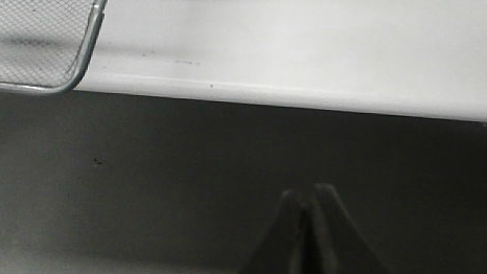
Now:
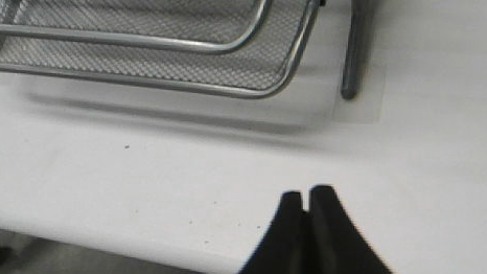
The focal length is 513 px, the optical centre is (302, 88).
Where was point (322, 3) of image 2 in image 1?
out of view
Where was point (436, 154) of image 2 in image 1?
[265, 5]
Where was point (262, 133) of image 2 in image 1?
out of view
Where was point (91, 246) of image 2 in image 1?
[10, 79]
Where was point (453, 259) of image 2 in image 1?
[273, 63]
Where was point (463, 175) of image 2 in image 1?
[281, 16]
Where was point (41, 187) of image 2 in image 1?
out of view
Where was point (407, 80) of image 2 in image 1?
out of view
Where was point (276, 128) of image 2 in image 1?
out of view
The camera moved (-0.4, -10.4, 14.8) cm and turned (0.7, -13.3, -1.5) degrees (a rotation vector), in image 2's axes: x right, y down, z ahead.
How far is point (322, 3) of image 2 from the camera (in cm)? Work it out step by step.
Match in image 1: out of view, so can't triangulate
Estimated depth ≈ 27.6 cm
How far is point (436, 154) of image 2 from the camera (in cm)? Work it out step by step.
Match in image 1: (265, 5)
Lens distortion: small
Corrected for the turn = (265, 5) rotated by (-0.7, 13.3, 1.5) degrees = (387, 11)
Shift in y = 11 − 154 = -143 px
Pixels from centre = 11 − 88 = -77 px
Depth = (focal length × move down − pixels from centre × move ahead) ÷ shift = (513 × (-10.4) − (-77) × 14.8) ÷ (-143) = (-5335.2 − (-1139.6)) ÷ (-143) = -4195.6 ÷ (-143) = 29.3 cm
